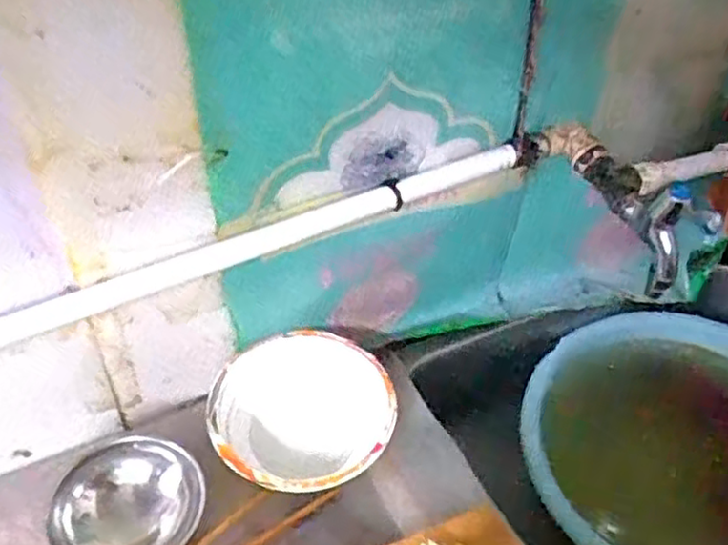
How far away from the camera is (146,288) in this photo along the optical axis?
0.537m

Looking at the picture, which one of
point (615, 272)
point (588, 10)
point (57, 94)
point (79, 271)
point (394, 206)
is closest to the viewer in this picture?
point (57, 94)

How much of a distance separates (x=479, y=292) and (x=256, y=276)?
26.4cm

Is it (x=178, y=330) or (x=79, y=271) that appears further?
(x=178, y=330)

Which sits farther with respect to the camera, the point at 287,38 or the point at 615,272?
the point at 615,272

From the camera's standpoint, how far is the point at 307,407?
0.618 meters

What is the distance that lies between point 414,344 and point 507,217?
0.155m

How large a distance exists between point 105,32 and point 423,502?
426mm

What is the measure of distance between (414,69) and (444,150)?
86mm

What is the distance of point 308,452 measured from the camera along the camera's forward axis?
60.0cm

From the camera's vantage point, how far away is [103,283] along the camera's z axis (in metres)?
0.518

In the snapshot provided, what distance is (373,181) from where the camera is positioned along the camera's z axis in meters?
0.566

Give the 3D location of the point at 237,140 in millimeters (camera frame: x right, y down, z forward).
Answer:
(-89, -93, 493)

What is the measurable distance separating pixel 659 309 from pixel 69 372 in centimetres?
62.1

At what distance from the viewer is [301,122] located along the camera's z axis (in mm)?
506

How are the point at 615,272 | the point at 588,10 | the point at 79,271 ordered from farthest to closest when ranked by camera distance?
the point at 615,272
the point at 588,10
the point at 79,271

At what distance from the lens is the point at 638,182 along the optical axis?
0.589 meters

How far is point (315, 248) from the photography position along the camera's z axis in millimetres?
580

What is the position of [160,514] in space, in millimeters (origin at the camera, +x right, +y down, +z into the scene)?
(-155, 185, 534)

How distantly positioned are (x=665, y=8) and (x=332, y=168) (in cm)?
36.1

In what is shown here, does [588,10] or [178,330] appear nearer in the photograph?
[178,330]

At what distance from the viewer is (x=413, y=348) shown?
2.295 ft

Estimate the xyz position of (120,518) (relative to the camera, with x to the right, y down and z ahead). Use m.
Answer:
(-0.182, 0.185, 0.524)
